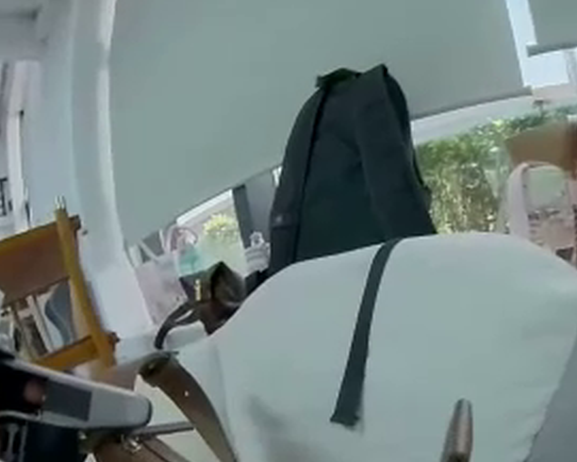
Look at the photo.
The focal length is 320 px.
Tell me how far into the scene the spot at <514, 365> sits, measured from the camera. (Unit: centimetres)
18.5 cm
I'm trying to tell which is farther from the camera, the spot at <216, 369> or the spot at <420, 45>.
The spot at <420, 45>
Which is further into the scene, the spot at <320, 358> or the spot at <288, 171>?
The spot at <288, 171>
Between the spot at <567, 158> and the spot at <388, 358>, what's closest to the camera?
The spot at <388, 358>
